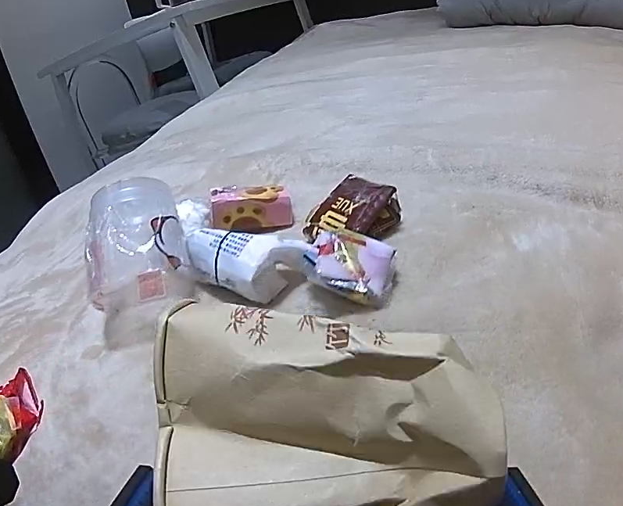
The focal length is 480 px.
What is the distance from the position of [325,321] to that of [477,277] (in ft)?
0.583

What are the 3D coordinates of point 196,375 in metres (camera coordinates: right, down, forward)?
(-0.028, 0.029, 0.112)

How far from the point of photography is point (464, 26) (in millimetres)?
1328

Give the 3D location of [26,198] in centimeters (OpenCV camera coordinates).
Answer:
(-108.6, -26.1, 161.4)

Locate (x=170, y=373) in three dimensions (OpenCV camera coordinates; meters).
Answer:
(-0.035, 0.029, 0.114)

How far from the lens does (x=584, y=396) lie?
0.183 meters

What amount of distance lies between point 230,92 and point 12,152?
1.134 m

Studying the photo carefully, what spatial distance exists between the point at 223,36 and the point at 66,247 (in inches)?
74.77

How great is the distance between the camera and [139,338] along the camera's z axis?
293 millimetres

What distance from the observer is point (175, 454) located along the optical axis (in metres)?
0.104

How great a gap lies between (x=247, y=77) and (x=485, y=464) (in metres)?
1.105

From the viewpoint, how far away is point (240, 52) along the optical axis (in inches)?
82.11

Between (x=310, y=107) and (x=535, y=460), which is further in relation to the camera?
(x=310, y=107)

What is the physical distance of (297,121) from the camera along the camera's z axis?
0.592 m

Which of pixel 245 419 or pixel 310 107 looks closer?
pixel 245 419

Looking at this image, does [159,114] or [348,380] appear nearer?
[348,380]

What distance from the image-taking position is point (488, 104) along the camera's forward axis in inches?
19.96

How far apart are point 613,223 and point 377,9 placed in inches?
72.13

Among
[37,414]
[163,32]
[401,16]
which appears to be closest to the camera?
[37,414]

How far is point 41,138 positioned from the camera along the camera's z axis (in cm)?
166.2

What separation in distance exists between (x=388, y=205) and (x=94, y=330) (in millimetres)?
223

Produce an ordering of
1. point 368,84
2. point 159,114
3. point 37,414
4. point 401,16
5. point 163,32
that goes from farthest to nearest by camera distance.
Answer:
1. point 163,32
2. point 401,16
3. point 159,114
4. point 368,84
5. point 37,414

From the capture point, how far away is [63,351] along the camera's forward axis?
305 mm
